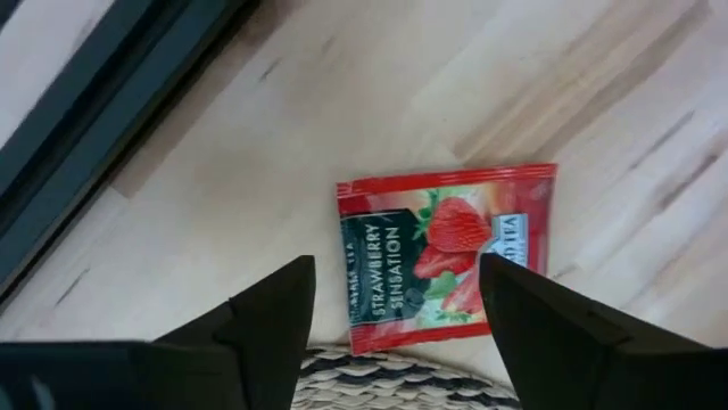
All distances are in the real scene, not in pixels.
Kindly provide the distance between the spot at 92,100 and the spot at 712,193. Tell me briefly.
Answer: They're about 20.7 centimeters apart.
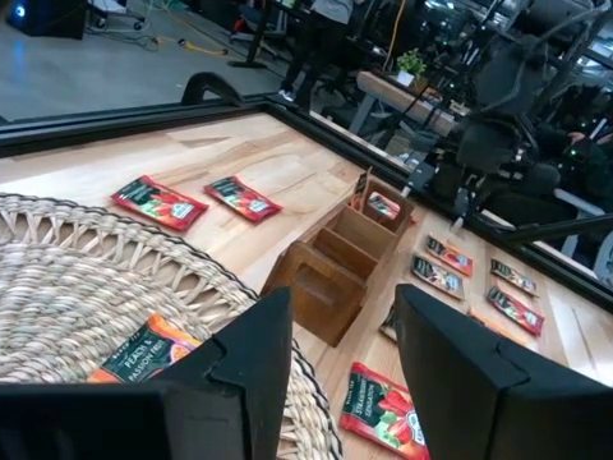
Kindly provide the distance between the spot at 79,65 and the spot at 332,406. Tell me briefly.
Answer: They're about 330.3 centimeters apart.
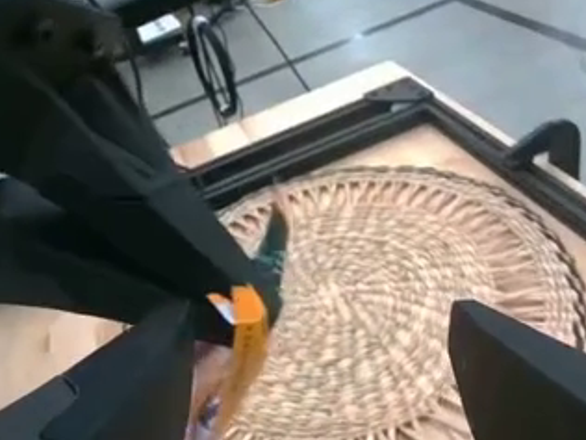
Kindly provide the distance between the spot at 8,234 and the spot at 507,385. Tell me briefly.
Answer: They're about 9.1 centimeters apart.
